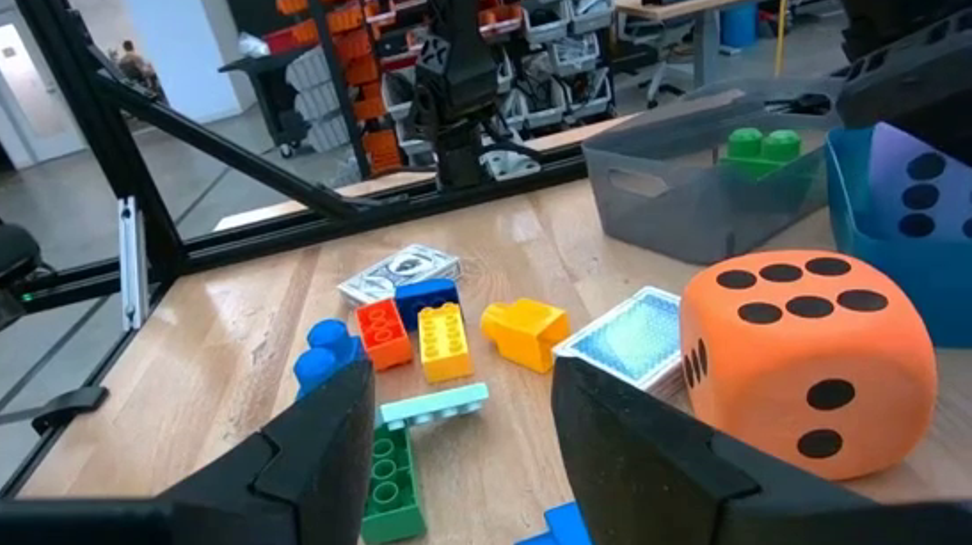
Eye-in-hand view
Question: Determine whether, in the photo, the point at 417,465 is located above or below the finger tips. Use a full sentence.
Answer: In the photo, the point at 417,465 is below the finger tips.

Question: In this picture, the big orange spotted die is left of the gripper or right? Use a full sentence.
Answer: Aligning the TCP with the big orange spotted die requires a shift to the right.

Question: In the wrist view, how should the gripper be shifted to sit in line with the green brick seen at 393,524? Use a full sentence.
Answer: The sideways and vertical offset from the gripper's axis to the green brick seen at 393,524 is 1.7 cm to the left and 15.1 cm down.

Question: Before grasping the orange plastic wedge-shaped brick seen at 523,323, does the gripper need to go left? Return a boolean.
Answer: False

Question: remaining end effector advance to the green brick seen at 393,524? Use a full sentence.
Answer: For the fingertips to be even with the green brick seen at 393,524, the arm must advance 12.2 cm.

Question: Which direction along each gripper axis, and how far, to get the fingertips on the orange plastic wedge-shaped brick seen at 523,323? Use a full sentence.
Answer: The fingertips will meet the orange plastic wedge-shaped brick seen at 523,323 after a gripper-frame move of 6.4 cm to the right, 10.0 cm down and 24.2 cm forward.

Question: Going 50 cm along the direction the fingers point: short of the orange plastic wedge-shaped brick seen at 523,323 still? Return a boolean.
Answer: False

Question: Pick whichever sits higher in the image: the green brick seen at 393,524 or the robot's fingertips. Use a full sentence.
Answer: The robot's fingertips are higher in the image.

